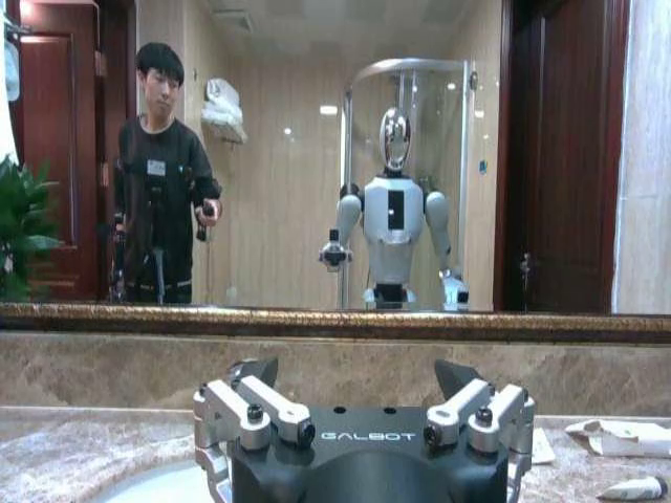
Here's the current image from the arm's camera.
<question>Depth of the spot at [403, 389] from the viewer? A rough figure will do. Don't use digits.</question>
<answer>thirty-seven centimetres</answer>
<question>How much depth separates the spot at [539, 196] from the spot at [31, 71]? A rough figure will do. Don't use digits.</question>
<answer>one hundred five centimetres</answer>
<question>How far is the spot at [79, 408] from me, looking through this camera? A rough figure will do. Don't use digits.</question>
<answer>thirty-eight centimetres</answer>
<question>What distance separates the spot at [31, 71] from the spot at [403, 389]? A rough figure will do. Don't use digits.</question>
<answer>two hundred forty-three centimetres</answer>
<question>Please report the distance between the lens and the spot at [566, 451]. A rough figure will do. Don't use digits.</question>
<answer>thirty-one centimetres</answer>
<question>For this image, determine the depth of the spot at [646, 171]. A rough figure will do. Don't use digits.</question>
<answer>fifty-two centimetres</answer>
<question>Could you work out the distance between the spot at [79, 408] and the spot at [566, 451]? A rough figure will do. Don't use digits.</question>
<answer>fifty-one centimetres</answer>
